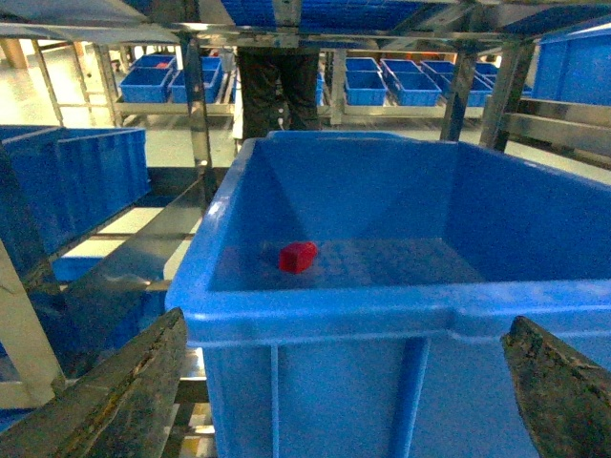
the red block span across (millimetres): 55
